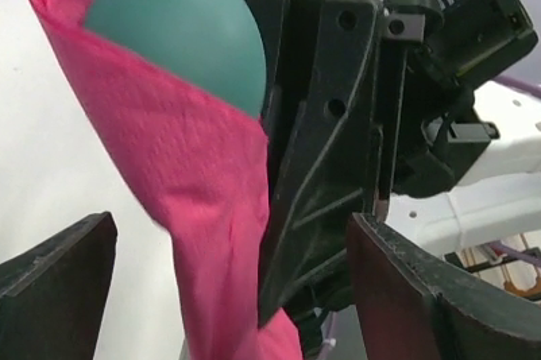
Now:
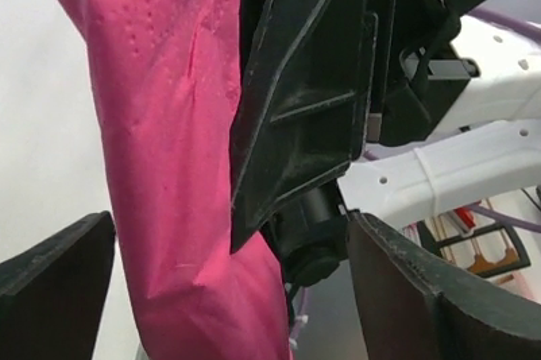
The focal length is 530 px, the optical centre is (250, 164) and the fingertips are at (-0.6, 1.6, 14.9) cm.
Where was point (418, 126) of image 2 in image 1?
[442, 182]
